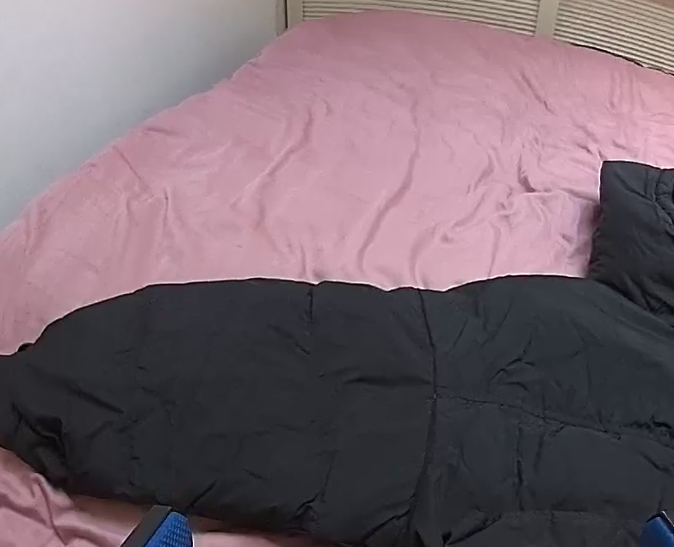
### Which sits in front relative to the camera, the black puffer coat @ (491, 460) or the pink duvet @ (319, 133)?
black puffer coat

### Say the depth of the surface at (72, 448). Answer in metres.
0.325

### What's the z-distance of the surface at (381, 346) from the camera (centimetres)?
39.4

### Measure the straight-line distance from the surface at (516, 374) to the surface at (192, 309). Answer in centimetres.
25.8

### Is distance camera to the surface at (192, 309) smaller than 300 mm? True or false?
false

